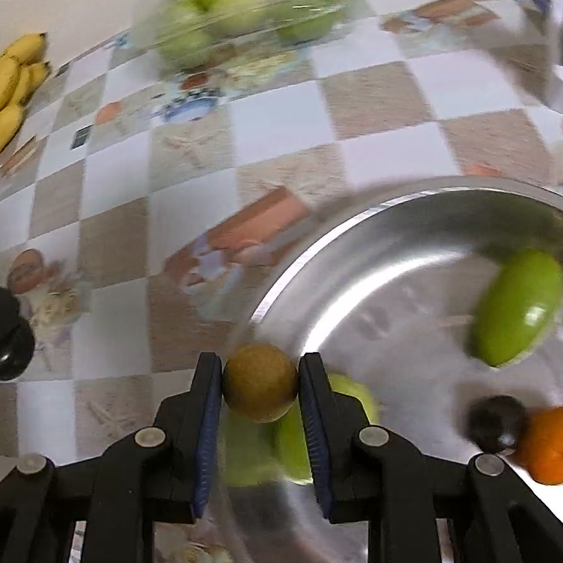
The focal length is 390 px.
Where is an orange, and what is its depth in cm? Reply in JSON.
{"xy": [557, 445], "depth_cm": 10.9}
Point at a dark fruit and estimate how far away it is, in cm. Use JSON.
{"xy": [497, 422], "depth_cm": 13.1}
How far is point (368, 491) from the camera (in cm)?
6.5
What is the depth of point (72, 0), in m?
0.328
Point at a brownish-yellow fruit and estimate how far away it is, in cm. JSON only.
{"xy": [258, 382], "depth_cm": 11.5}
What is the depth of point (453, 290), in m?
0.175
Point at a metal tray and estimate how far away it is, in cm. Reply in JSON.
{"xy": [385, 290], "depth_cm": 18.6}
